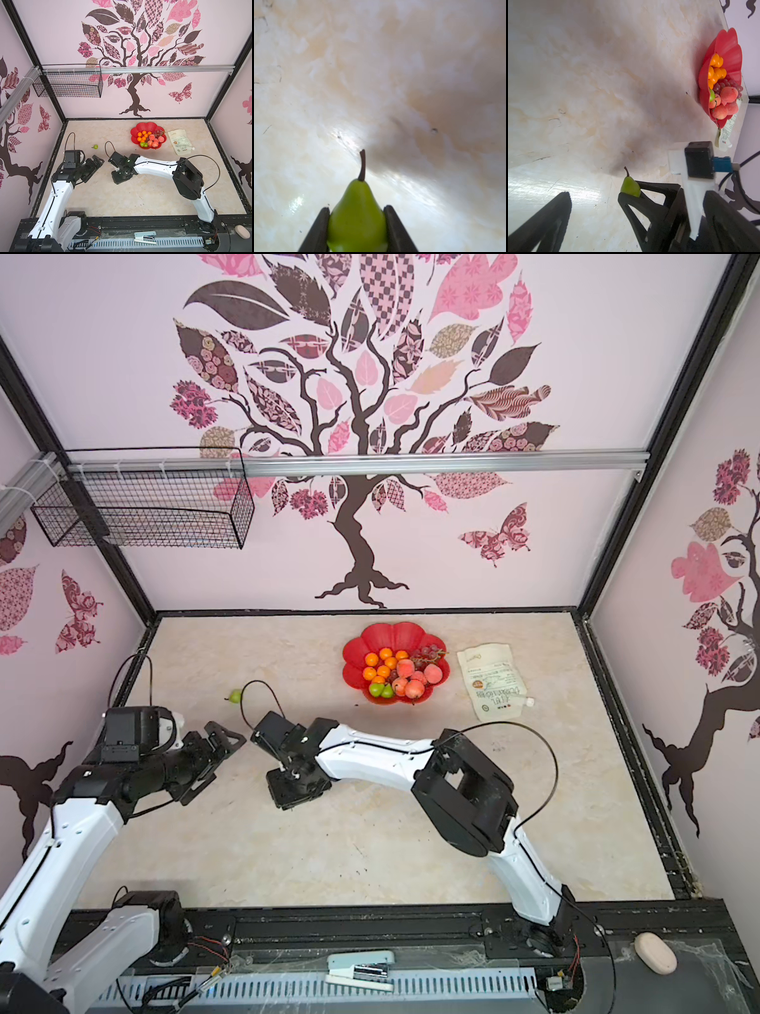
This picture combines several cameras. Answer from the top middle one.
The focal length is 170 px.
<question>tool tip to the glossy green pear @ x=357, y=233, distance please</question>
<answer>The gap is 2.2 cm.</answer>
